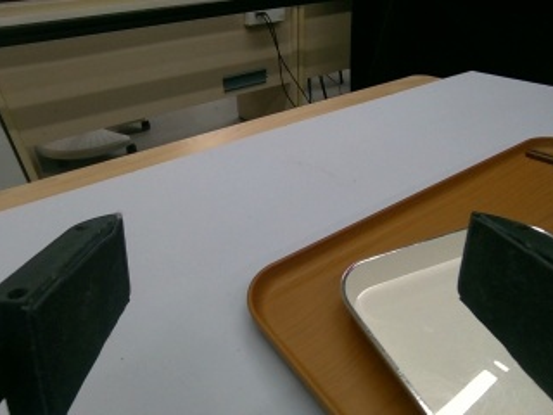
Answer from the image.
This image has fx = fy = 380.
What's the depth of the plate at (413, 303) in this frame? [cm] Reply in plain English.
In camera coordinates, the plate at (413, 303) has a depth of 22.9 centimetres.
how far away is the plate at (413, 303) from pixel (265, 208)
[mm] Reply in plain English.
The estimated distance from the plate at (413, 303) to pixel (265, 208) is 145 millimetres.
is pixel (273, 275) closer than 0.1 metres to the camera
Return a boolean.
false
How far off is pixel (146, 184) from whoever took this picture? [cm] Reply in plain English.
The z-distance from the camera to pixel (146, 184) is 36.7 centimetres.
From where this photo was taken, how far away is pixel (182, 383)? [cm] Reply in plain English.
The camera is separated from pixel (182, 383) by 19.0 centimetres.
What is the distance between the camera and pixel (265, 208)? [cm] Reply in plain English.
Pixel (265, 208) sits 32.5 centimetres from the camera.
